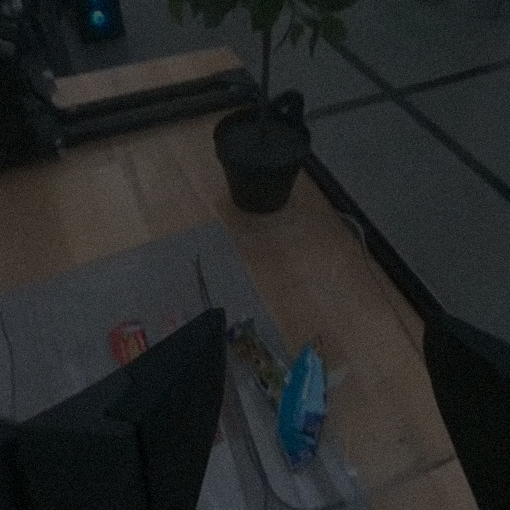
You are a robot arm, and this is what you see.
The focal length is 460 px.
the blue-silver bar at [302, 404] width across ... 0.046 m
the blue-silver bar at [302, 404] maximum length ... 0.109 m
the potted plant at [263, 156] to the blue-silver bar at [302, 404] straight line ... 0.296 m
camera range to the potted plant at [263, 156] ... 0.563 m
